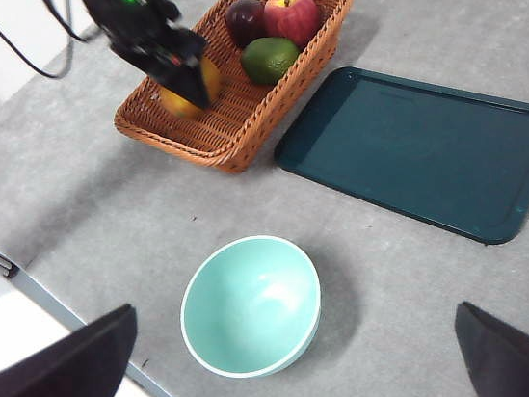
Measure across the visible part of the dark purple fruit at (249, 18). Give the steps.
True span ≈ 5.3 cm
Edges: (229, 31), (263, 11)
Span in pixels = √((263 - 229)² + (31 - 11)²) = 39 px
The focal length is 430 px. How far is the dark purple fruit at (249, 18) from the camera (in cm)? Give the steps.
Distance from the camera = focal length · true span / span in pixels = 430 · 5.3 / 39 = 58.4 cm
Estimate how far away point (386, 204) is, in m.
0.422
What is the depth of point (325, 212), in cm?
44.7
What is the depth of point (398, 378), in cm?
34.5
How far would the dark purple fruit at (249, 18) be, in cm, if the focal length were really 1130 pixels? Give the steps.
Distance from the camera = focal length · true span / span in pixels = 1130 · 5.3 / 39 = 153.6 cm
